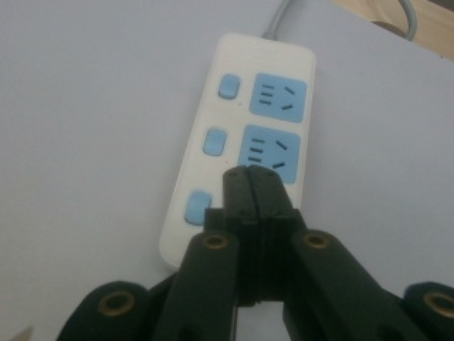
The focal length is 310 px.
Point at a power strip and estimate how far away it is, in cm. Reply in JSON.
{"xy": [240, 120], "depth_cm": 19.5}
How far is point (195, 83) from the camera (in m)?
0.241
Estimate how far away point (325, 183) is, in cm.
21.2
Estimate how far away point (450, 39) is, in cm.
30.8
